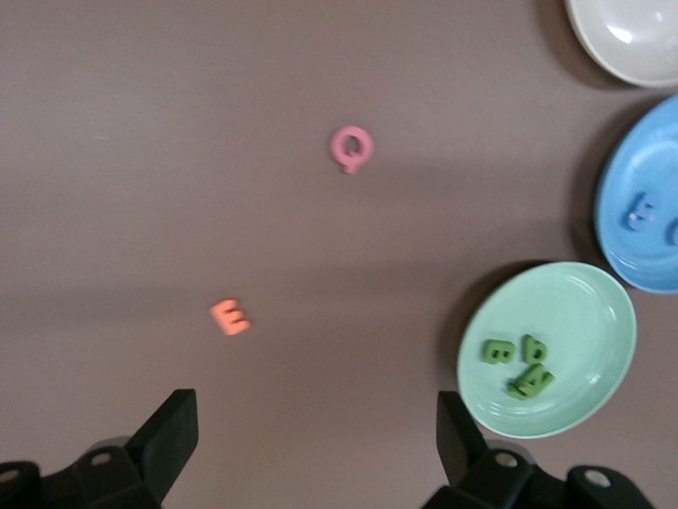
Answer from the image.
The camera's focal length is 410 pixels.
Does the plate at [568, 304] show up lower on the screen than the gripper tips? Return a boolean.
False
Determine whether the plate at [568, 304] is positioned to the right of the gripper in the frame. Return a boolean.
True
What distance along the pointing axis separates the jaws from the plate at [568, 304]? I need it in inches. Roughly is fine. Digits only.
10
